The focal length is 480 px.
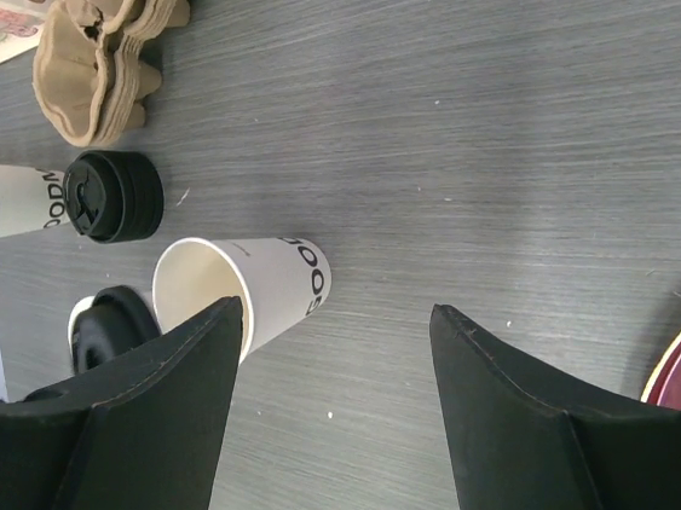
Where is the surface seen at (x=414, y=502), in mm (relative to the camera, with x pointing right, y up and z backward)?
(58, -194, -367)

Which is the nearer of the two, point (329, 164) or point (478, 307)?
point (478, 307)

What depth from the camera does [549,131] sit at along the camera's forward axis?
27.9 cm

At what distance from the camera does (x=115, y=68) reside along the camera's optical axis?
1.257 ft

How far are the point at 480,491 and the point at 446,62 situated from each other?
0.896 ft

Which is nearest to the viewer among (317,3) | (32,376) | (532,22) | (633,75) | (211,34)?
(633,75)

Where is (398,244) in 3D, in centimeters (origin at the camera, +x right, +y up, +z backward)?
(4.2, 0.7, -34.1)

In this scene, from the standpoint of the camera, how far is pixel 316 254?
364 mm

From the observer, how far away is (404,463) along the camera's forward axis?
0.37 metres

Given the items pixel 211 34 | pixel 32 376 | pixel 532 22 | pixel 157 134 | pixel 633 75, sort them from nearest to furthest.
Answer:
pixel 633 75
pixel 532 22
pixel 211 34
pixel 157 134
pixel 32 376

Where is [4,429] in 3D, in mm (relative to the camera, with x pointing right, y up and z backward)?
(-33, -17, -46)

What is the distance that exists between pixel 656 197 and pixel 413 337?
17.6cm

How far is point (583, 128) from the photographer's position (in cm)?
27.0

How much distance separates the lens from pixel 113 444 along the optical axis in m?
0.07

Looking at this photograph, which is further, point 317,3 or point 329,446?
point 329,446

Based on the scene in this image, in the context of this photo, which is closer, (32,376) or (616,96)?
(616,96)

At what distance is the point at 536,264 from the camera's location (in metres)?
0.29

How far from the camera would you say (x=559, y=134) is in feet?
0.91

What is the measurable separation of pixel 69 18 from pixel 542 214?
1.349 feet

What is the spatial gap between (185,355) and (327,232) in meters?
0.28

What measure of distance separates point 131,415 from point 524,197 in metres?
0.27

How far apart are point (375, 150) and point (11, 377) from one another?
675 millimetres

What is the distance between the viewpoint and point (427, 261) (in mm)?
331
